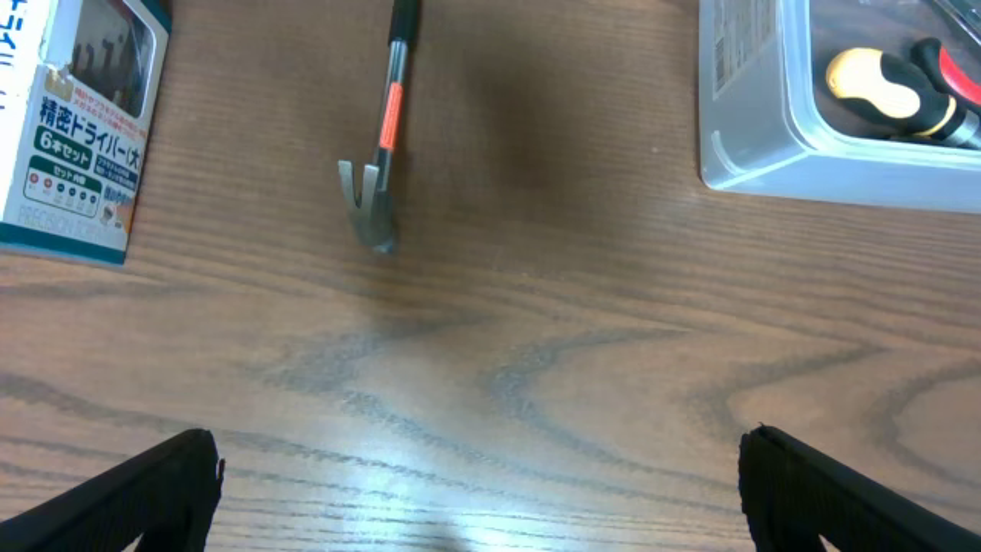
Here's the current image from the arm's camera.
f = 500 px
Question: A vertical line sweeps across the photo from left to right. Which does it reach last, the black rounded tool handle at pixel (948, 77) or the long orange-red sticker at pixel (393, 109)?
(A) the long orange-red sticker (B) the black rounded tool handle
Answer: B

Question: Starting from the middle of the photo, should the arm slide left or right to touch the black rounded tool handle at pixel (948, 77)?
(A) right (B) left
Answer: A

